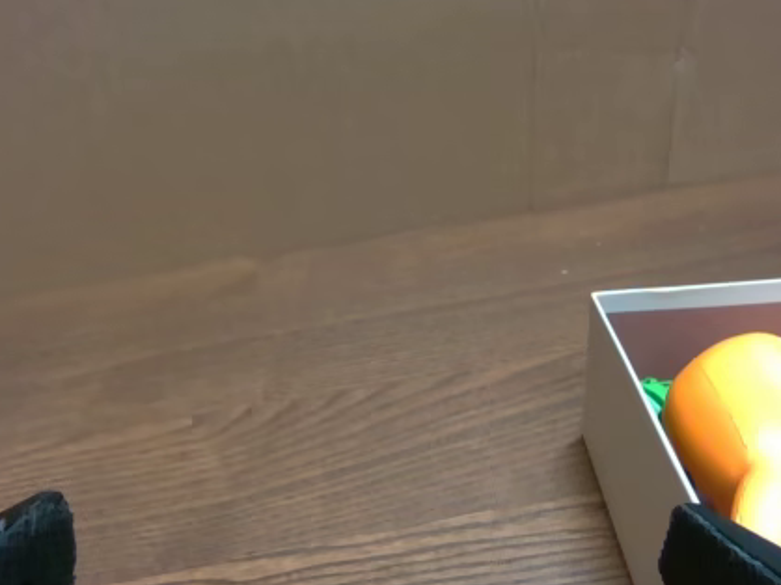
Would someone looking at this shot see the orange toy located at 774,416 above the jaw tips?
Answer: Yes.
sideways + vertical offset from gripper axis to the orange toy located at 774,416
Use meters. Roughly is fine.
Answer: Right by 0.15 m and down by 0.06 m.
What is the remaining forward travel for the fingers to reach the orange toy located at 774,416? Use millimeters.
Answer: 111 mm.
